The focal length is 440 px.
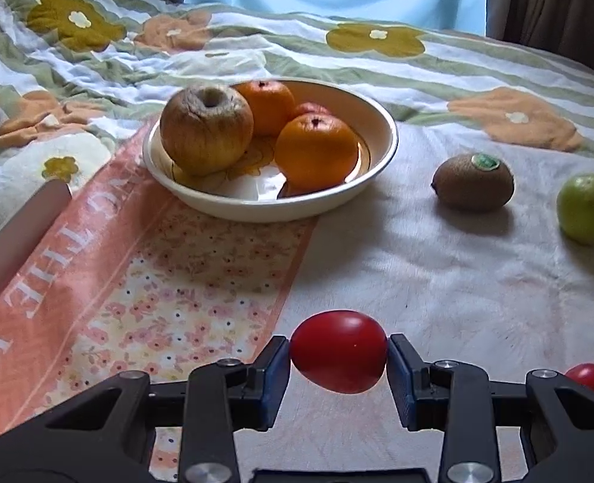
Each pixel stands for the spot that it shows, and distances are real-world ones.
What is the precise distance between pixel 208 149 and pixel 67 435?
25.7 centimetres

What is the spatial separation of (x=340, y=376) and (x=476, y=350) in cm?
12.5

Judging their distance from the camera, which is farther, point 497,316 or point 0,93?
point 0,93

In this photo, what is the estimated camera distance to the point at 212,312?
253 millimetres

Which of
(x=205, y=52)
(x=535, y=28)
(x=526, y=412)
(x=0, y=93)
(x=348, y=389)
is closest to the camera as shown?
(x=526, y=412)

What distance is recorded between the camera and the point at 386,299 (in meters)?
0.258

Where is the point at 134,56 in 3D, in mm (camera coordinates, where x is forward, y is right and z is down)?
(1054, -439, -487)

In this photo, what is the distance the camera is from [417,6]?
1.415m

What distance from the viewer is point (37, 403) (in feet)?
0.661

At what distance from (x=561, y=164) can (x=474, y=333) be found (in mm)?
235

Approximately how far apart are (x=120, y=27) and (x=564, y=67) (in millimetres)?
1330

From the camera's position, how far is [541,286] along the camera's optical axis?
26.0 cm

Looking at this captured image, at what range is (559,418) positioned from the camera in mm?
71

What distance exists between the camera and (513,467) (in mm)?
173

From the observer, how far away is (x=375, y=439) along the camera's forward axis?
0.642 ft

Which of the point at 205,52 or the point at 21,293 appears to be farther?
the point at 205,52

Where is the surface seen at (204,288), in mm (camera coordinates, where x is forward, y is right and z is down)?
(266, -56, 28)

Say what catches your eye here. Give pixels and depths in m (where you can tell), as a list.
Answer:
- flowered quilt (379, 40): 1.055 m
- orange floral runner (123, 284): 0.268 m
- red tomato (338, 352): 0.139 m
- kiwi (474, 183): 0.300 m
- cream bowl (373, 165)
- wrinkled apple (206, 129): 0.299 m
